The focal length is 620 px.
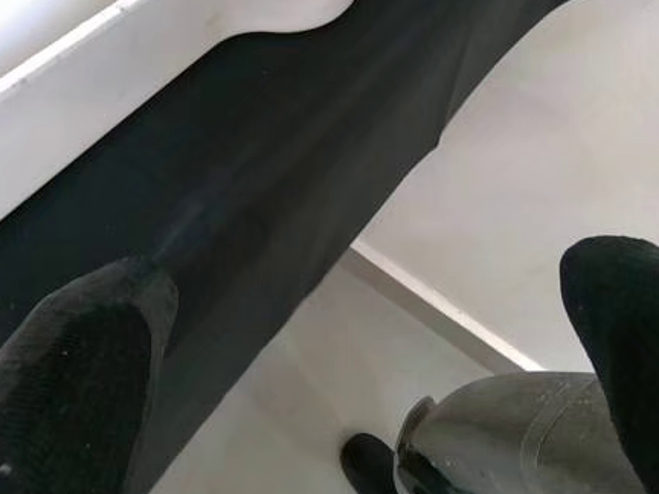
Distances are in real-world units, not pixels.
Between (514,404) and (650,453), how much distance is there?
1.044ft

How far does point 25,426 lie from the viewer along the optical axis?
0.06 meters

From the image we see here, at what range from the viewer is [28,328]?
0.08 metres

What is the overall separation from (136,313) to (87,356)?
13mm

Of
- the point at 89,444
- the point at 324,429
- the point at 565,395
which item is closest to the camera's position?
the point at 89,444

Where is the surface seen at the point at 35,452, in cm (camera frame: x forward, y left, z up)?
(6.2, 2.8, -2.0)

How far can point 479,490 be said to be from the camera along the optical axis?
0.46m

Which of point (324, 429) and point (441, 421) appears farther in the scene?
point (324, 429)

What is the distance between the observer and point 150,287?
9.3 cm

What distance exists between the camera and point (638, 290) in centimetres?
8.3

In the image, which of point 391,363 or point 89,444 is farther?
point 391,363

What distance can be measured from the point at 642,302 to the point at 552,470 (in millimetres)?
285

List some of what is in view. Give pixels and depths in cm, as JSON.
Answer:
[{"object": "grey leg", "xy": [491, 459], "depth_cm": 39.4}]

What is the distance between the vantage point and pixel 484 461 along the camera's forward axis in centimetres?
40.6

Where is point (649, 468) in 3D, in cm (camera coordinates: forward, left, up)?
(7.9, -4.0, -2.7)

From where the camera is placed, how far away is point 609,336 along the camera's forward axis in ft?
0.29

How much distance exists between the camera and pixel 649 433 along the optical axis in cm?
7.9

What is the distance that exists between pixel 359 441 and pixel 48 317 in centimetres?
87.3
